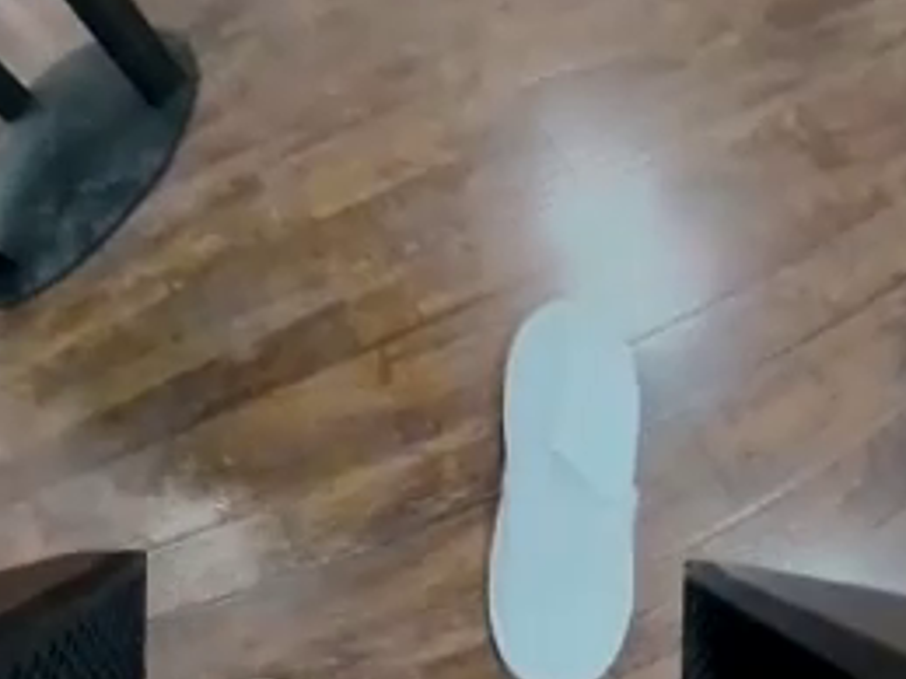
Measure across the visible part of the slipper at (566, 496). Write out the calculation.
Physical span ~ 10.8 cm
Edge pixels: (501, 493), (637, 500)
Apparent span = sqrt((637 - 501)**2 + (500 - 493)**2) = 136 px
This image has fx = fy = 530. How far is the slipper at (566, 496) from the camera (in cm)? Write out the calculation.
Depth = focal length * physical span / apparent span = 530 * 10.8 / 136 = 42.1 cm
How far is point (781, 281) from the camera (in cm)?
44.5
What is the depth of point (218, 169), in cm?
65.6
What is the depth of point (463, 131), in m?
0.594
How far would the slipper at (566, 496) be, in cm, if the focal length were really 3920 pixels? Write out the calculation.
Depth = focal length * physical span / apparent span = 3920 * 10.8 / 136 = 311.3 cm
